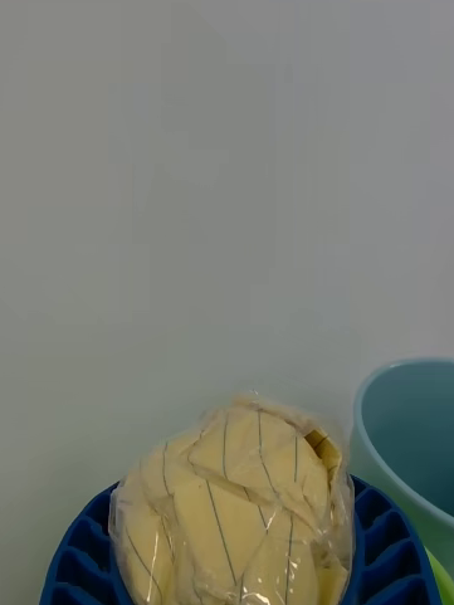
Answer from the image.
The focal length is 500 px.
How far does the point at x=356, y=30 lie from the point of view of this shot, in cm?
32.0 cm.
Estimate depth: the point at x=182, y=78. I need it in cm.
26.7 cm.
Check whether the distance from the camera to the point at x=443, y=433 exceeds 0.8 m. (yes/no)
No.
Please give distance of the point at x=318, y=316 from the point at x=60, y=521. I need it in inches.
9.8 in.
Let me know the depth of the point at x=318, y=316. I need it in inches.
16.2 in.
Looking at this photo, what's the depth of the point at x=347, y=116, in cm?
34.4 cm.
